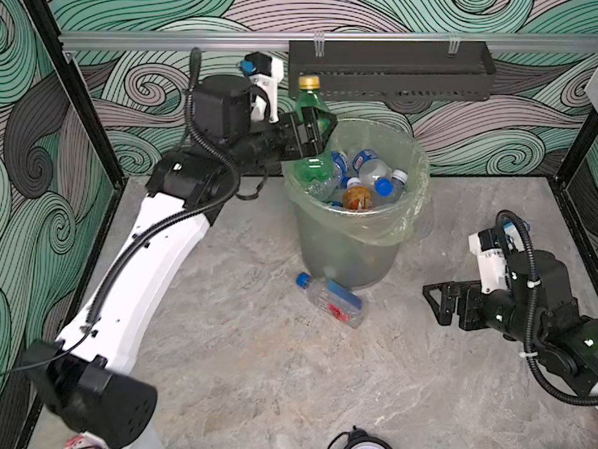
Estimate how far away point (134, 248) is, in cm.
47.4
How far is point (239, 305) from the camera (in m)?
0.996
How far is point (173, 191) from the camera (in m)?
0.506
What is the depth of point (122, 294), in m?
0.458
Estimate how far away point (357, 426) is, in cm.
83.8
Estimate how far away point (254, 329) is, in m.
0.963
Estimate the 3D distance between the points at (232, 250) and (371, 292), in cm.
33.5
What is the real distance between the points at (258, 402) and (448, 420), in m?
0.346
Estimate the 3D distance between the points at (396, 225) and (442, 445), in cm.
39.2
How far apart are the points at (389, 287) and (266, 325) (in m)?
0.281
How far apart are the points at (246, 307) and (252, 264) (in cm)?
11.1
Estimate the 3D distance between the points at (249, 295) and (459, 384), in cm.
45.8
